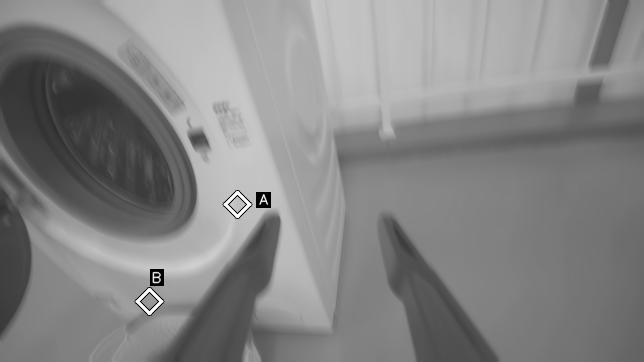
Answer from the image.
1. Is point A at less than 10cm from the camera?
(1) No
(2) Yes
1
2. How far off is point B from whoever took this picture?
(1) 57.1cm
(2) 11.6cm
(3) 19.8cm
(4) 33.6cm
1
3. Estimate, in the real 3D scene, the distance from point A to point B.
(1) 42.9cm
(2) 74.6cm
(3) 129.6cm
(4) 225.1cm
1
